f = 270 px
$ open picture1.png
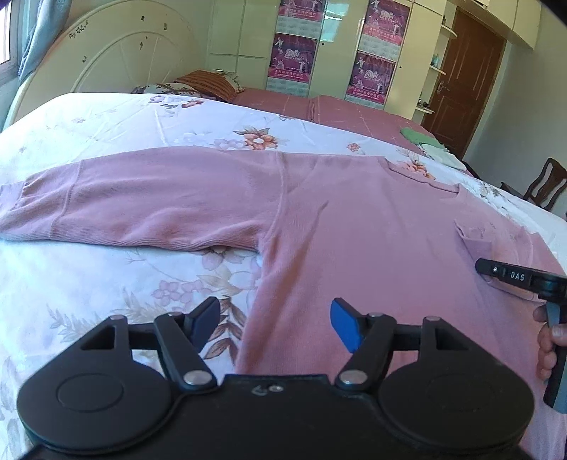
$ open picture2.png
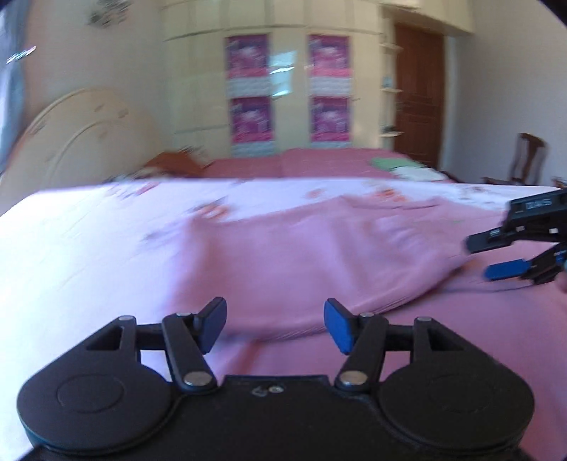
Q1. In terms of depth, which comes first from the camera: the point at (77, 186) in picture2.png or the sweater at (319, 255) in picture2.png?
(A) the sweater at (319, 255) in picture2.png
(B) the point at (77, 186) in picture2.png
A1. A

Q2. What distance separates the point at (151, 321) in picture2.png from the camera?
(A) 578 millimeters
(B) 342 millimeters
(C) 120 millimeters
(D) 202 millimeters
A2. D

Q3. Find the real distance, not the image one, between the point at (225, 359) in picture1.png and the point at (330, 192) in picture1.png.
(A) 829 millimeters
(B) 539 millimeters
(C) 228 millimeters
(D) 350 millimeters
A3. C

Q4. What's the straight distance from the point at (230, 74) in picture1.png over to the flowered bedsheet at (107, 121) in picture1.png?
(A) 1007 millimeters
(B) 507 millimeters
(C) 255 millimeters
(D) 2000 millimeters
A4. D

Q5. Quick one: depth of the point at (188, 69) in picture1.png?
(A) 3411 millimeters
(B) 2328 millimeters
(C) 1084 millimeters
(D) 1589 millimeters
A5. D

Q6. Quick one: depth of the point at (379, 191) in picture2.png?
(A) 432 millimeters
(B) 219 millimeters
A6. A

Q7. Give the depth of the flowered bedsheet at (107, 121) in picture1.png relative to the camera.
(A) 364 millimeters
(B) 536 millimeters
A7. A

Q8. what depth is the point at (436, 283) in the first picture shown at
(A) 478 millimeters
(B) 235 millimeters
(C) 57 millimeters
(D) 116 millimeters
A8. B

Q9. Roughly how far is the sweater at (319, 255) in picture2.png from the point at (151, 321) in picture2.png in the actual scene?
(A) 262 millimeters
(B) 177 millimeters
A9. B

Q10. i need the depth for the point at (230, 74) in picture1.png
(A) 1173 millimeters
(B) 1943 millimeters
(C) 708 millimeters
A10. B

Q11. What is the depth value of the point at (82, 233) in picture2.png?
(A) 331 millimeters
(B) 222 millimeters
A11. A

